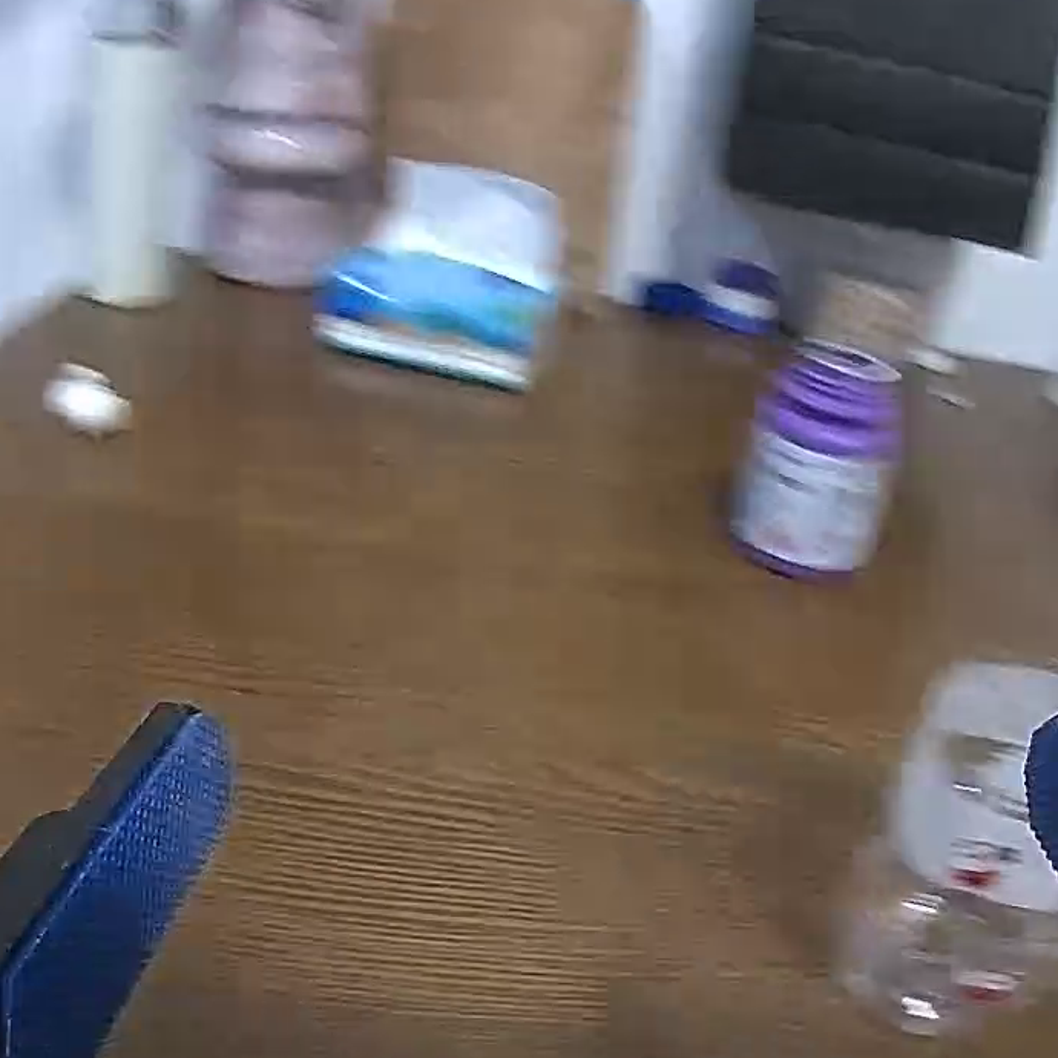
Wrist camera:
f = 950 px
To get the vase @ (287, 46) over to the purple bottle, would it have to go right or left in the image? right
To place the vase at the white label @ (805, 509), which direction across the image would it travel, left or right? right
How does the purple bottle compare with the vase in distance from the camera? Answer closer or farther. closer
Is the vase closer to the camera or farther from it than the white label? farther
